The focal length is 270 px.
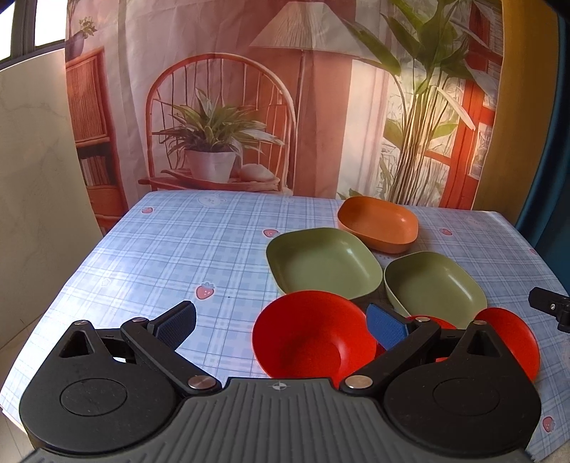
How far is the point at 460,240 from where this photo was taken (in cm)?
44.8

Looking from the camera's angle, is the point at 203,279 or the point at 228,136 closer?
the point at 203,279

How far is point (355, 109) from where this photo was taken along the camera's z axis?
533 mm

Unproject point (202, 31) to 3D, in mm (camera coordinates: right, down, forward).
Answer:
(-178, -478, 454)

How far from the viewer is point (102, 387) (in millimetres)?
49

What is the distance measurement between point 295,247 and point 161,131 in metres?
0.503

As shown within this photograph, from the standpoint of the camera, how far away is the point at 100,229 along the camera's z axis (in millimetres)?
865

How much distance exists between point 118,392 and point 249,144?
627 millimetres

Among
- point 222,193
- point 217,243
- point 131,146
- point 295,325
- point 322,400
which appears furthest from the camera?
point 131,146

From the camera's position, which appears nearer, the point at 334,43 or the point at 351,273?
the point at 351,273

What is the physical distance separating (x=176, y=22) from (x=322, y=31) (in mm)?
342

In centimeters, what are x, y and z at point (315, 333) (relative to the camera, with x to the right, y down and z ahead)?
(3.9, 10.2, 27.8)

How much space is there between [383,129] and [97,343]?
25.10 inches

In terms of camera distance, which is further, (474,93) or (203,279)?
(474,93)

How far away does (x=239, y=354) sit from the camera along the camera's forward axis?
0.875ft

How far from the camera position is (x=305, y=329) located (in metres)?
0.278

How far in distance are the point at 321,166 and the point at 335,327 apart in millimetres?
456

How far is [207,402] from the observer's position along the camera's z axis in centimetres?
5.2

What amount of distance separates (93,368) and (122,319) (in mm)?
283

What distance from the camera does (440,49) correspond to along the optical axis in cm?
39.7

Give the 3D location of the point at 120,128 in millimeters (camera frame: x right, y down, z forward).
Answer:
(-462, -324, 625)

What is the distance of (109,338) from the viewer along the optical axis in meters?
0.083

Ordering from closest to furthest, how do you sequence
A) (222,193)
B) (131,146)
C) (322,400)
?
1. (322,400)
2. (222,193)
3. (131,146)
